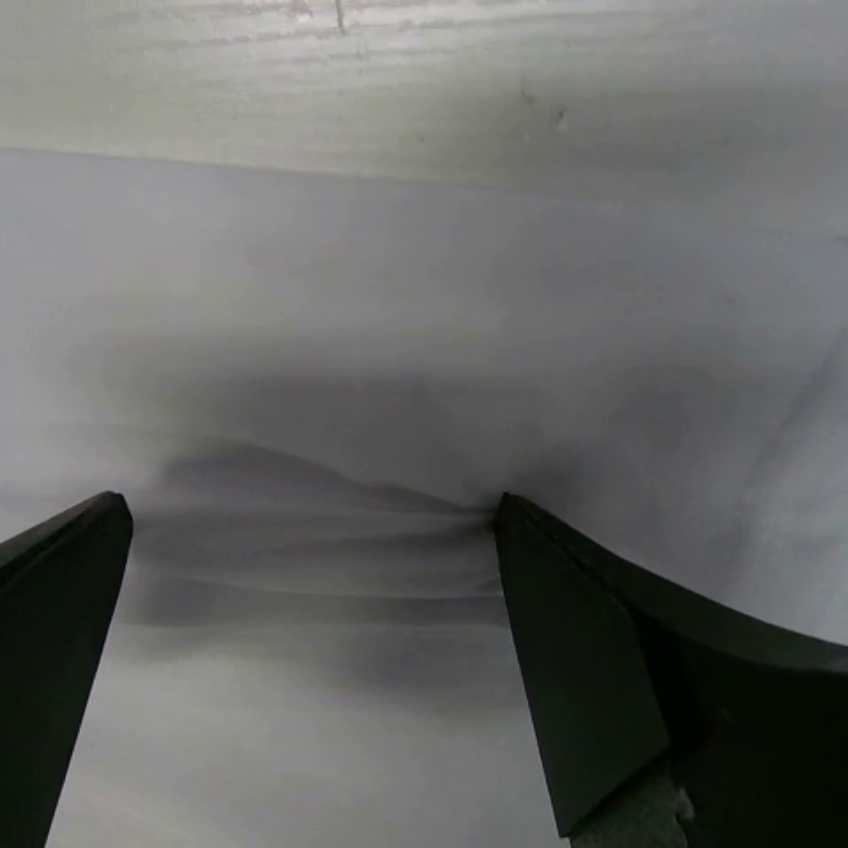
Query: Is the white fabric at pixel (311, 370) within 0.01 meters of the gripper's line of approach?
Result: no
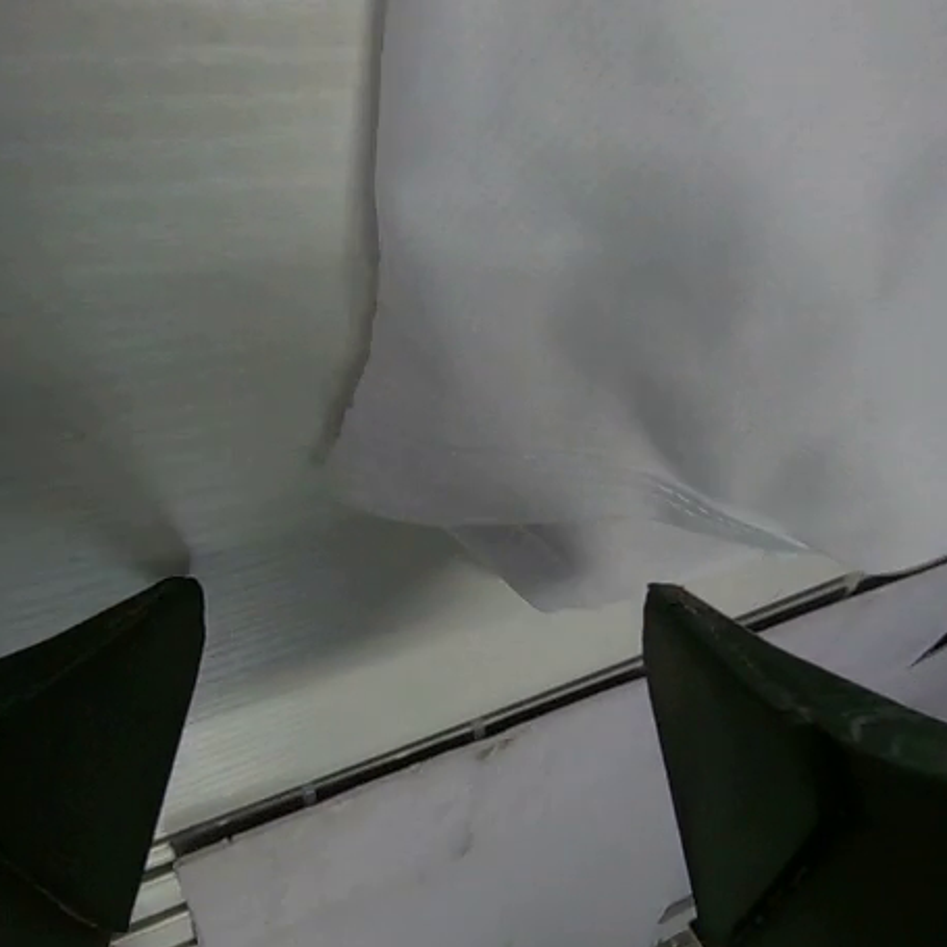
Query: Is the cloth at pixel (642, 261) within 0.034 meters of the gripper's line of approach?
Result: no
